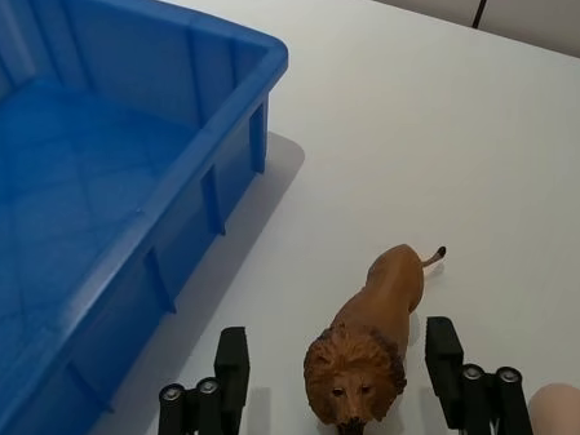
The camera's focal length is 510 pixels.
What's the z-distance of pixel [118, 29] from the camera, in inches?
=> Around 10.6 inches.
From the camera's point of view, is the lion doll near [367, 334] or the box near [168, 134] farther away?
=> The box is the more distant one.
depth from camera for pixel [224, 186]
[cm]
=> That's 24.0 centimeters.
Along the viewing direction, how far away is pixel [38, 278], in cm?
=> It's 23.9 centimeters away.
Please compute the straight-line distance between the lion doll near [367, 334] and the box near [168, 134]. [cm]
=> Looks like 18.4 centimeters.
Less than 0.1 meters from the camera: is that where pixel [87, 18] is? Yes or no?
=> No
